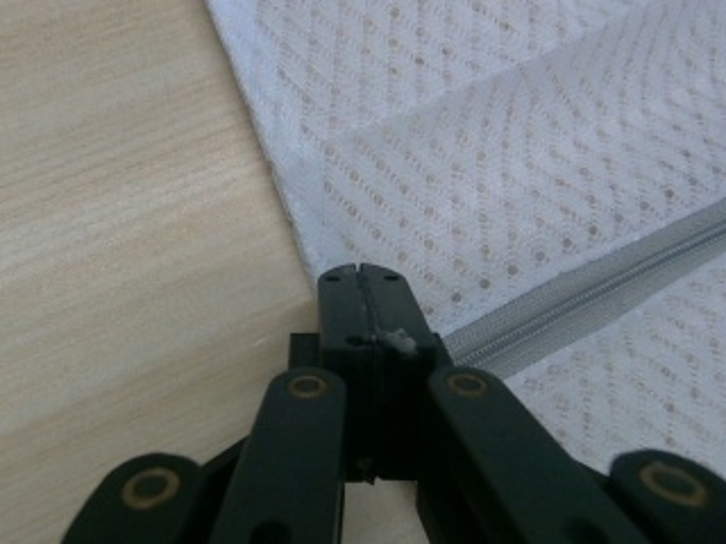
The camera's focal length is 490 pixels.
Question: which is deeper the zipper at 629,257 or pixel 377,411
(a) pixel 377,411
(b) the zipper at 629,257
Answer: b

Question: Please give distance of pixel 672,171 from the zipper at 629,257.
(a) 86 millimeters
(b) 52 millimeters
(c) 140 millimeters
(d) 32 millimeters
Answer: d

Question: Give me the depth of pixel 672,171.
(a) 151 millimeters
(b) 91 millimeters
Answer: a

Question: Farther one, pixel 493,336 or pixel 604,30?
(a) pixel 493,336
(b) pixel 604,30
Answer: b

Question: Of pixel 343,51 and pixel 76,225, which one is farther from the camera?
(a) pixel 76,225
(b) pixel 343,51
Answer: b

